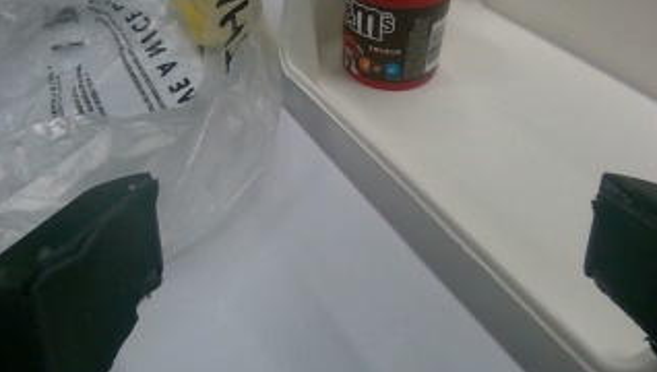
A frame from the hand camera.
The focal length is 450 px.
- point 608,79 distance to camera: 294 mm
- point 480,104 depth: 277 mm
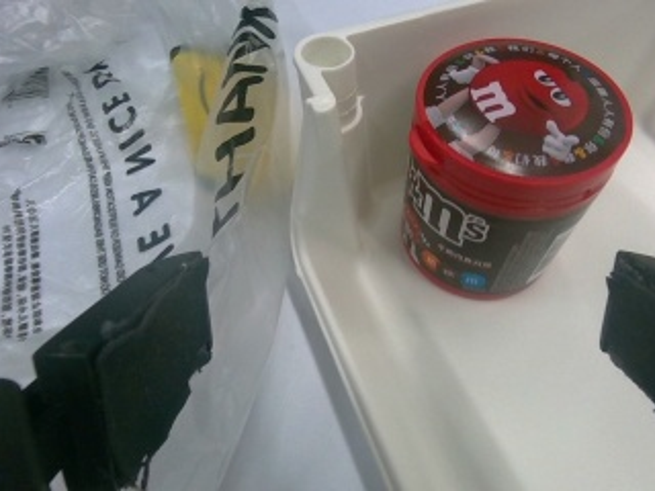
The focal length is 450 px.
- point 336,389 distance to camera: 161 mm
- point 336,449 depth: 151 mm
